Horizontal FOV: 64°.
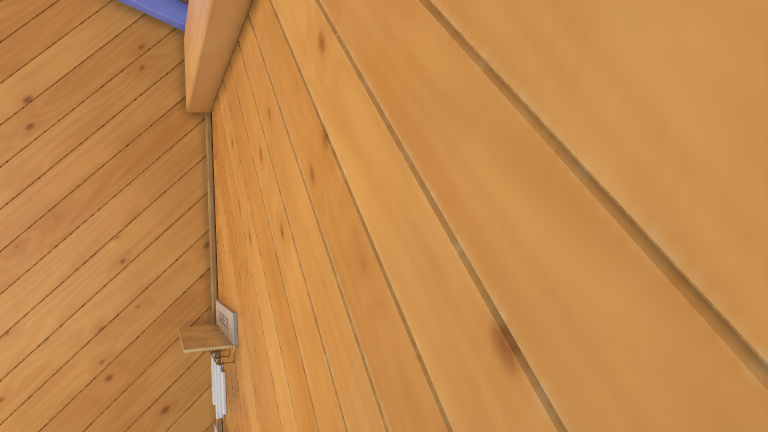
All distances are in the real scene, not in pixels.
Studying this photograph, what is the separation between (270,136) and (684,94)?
861 mm

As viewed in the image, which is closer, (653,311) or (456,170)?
(653,311)

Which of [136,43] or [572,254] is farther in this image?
[136,43]

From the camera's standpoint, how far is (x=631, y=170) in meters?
0.25

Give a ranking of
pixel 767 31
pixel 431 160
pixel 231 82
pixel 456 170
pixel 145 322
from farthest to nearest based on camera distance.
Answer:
pixel 145 322 > pixel 231 82 > pixel 431 160 > pixel 456 170 > pixel 767 31

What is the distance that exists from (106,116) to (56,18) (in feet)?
1.09

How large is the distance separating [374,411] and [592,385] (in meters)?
0.32

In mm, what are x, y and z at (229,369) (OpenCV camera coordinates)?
(-440, 438, 1751)

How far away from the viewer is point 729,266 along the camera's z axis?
210mm

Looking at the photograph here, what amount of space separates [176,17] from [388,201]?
67.38 inches

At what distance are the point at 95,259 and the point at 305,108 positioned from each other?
1.39 metres

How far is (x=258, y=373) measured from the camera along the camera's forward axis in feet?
4.04

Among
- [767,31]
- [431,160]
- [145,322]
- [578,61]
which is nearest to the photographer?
[767,31]

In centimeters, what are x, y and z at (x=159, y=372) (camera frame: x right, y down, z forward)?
(-71.1, 49.6, 194.6)

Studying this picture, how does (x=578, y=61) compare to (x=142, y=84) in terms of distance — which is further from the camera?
(x=142, y=84)

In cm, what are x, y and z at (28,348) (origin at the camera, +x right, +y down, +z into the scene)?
(-105.6, 39.4, 182.5)

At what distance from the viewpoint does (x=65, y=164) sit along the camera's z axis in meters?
1.89

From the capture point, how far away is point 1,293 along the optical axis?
5.939 ft

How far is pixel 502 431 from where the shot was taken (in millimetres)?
354

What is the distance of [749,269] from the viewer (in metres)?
0.20

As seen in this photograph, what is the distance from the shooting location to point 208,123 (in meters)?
2.02

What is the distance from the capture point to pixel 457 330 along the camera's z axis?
0.40 m

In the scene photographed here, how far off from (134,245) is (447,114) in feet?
5.75
